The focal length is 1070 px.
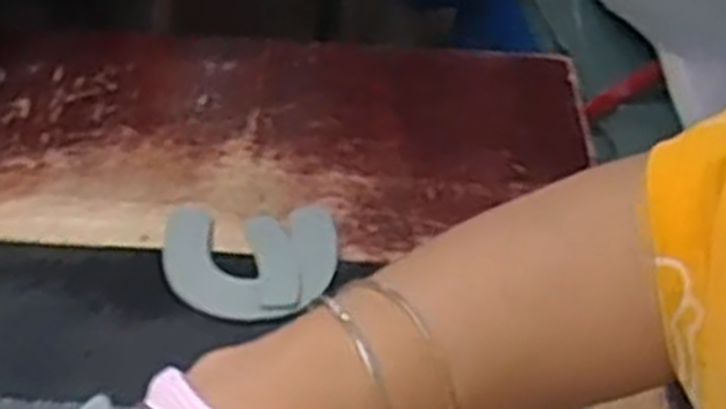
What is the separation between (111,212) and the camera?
0.601 metres

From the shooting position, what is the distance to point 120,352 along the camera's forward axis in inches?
20.14

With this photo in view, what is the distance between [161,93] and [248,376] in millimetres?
417

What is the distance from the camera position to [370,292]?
33.5 cm

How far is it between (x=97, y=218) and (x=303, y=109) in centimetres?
16.7

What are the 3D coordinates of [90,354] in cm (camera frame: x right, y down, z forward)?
(-12.8, 7.0, 50.8)

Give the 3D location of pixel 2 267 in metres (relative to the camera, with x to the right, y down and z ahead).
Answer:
(-0.188, 0.033, 0.562)

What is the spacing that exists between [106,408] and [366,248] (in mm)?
173

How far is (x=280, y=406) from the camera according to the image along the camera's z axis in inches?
12.13

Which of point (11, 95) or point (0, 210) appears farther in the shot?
point (11, 95)

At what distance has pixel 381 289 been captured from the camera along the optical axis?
0.336 metres

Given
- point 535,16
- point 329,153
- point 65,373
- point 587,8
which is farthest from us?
point 535,16

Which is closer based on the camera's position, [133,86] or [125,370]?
[125,370]

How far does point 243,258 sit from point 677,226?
291 mm

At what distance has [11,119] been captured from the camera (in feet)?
2.205

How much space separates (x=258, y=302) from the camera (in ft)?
1.763

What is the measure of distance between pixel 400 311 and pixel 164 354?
0.212 meters

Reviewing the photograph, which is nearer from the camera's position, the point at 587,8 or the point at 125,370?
the point at 125,370

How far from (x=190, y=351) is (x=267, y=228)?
0.103 m

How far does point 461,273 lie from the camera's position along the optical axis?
1.093ft

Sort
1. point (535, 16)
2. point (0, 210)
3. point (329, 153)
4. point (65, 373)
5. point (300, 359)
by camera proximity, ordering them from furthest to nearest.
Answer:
point (535, 16) → point (329, 153) → point (0, 210) → point (65, 373) → point (300, 359)

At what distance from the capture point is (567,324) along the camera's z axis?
0.326m

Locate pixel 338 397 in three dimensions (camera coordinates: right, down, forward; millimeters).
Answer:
(-7, 56, 311)
